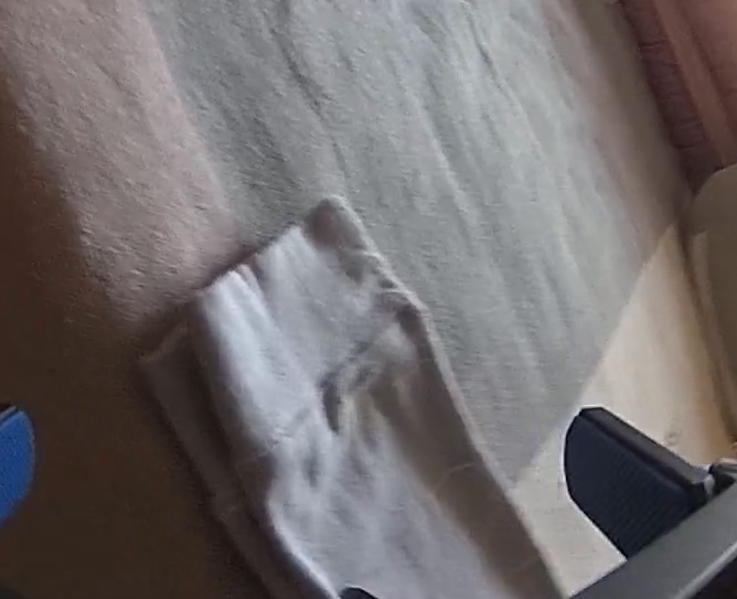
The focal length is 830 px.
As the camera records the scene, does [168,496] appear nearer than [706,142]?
Yes

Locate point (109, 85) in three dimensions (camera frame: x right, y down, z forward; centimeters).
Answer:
(-6.5, -5.3, 19.5)

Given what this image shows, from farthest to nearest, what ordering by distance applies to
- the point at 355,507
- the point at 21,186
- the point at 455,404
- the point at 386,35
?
the point at 386,35 > the point at 455,404 > the point at 355,507 > the point at 21,186

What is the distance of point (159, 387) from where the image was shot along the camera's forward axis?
17.6cm

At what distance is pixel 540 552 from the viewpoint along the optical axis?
290 mm

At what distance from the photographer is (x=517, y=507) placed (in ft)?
0.928

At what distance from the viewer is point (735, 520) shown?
8.1 centimetres

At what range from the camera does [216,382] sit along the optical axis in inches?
6.96

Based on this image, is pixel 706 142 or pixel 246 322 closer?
pixel 246 322

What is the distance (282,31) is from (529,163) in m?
0.198

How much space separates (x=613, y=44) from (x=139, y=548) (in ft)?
2.546

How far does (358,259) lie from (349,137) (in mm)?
61

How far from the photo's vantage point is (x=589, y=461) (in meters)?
0.128

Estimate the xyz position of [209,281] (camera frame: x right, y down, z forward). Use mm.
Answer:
(-40, -4, 207)

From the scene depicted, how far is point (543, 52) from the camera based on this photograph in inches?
21.77

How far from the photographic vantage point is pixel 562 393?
0.376m

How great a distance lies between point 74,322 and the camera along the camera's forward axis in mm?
172

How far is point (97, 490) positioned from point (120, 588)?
2.5 centimetres

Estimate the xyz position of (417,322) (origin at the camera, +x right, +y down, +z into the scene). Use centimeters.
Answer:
(1.5, 0.7, 24.8)

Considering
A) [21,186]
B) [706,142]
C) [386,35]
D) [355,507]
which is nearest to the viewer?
[21,186]

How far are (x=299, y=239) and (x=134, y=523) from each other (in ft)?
0.297

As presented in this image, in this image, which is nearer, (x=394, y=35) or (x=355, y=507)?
(x=355, y=507)
